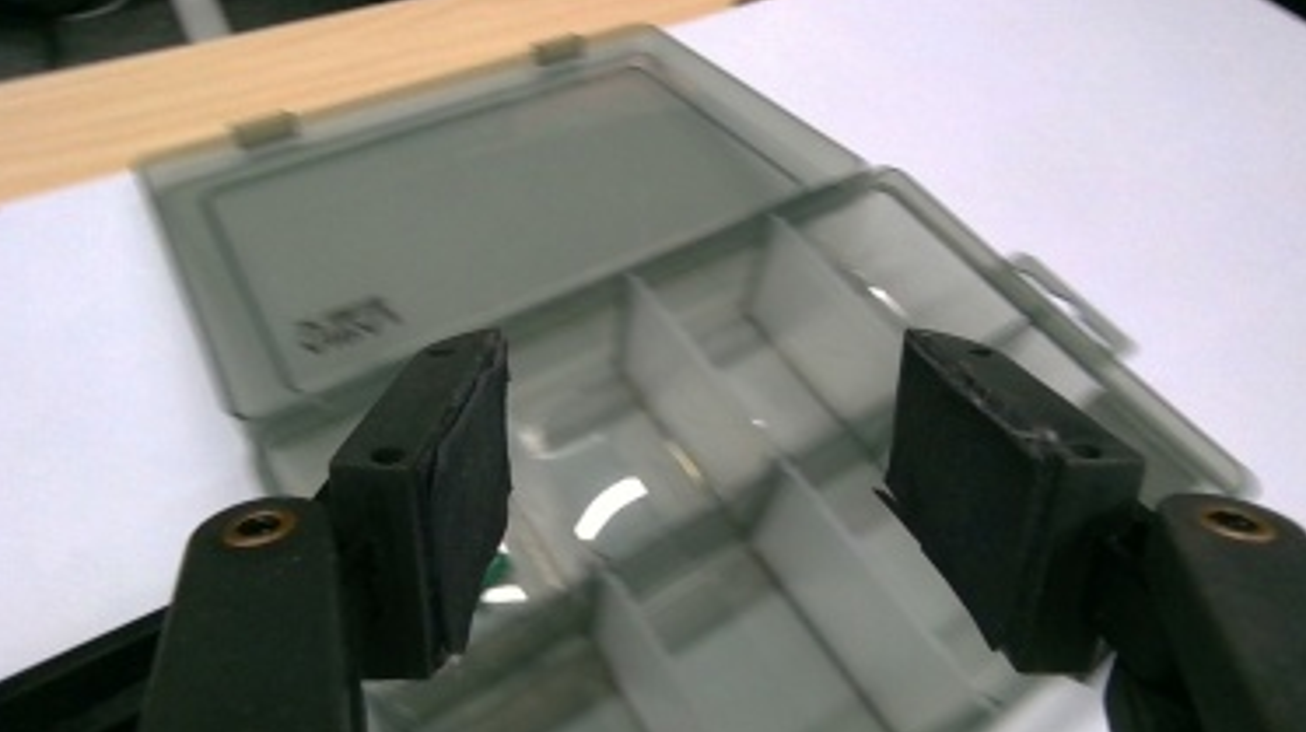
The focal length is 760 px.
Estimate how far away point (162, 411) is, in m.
0.206
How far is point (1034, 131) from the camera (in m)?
0.322
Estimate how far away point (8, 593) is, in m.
0.176
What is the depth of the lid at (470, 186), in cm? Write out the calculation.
True span ≈ 20.0 cm
Opposite edges: (195, 294), (737, 83)
Span in pixels = √((737 - 195)² + (294 - 83)²) = 582 px
Depth = focal length · true span / span in pixels = 760 · 20.0 / 582 = 26.1 cm
